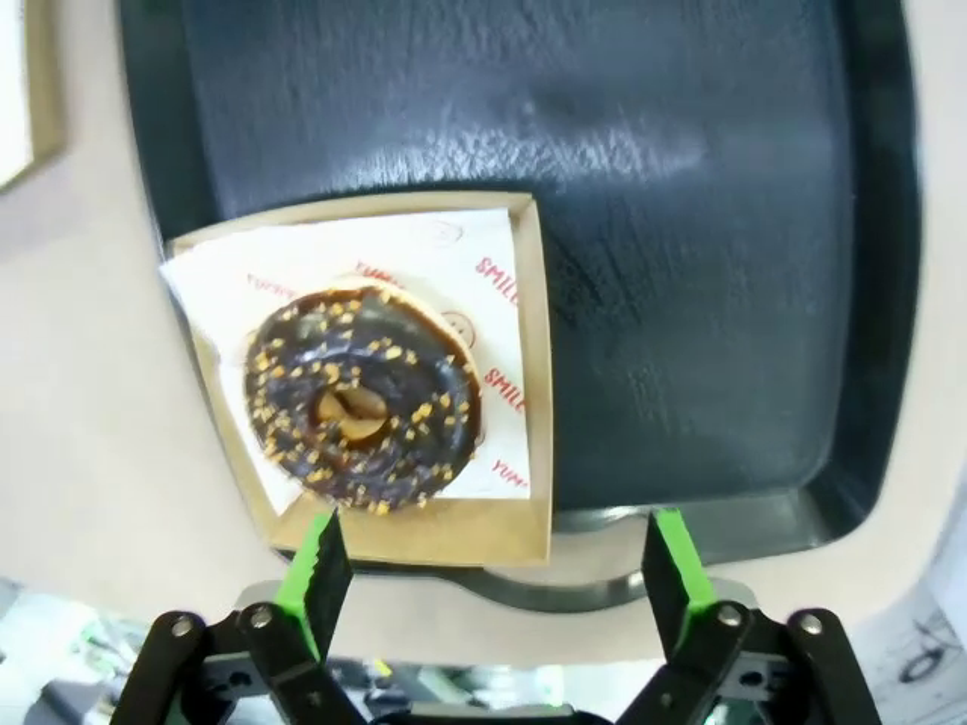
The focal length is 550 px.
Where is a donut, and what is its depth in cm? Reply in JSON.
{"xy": [360, 381], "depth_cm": 18.7}
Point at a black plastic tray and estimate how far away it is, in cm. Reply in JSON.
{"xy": [713, 151], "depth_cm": 17.3}
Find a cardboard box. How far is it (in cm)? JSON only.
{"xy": [451, 532], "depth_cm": 22.0}
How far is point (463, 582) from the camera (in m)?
0.24
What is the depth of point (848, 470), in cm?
20.8
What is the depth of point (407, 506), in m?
0.21
